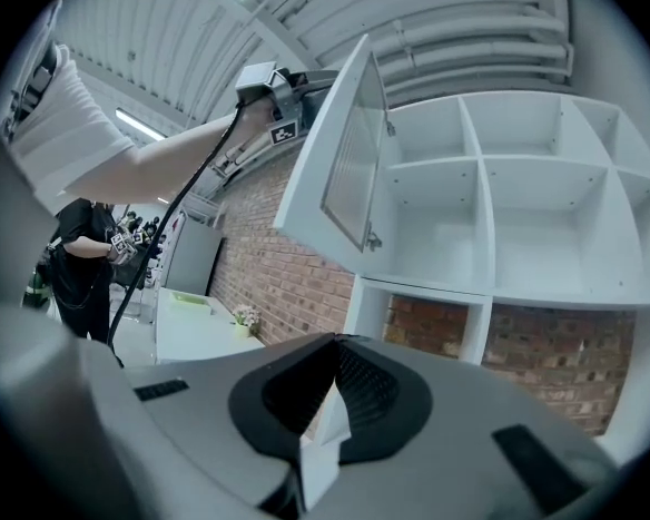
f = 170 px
Between the surface at (412, 272) and the surface at (274, 187), the greater distance from the camera belongs to the surface at (274, 187).
The surface at (214, 198) is at a depth of 3477 millimetres.
Going straight from the surface at (340, 270) to the surface at (232, 190) covers 2699 millimetres.
The camera's distance to the surface at (232, 190) is greater than its distance to the surface at (340, 270) by 1726 millimetres.
Comparing the surface at (264, 339) and the surface at (479, 170), the more distant object is the surface at (264, 339).
As the crow flies, the surface at (274, 187) to the surface at (214, 198) is 2986 millimetres.
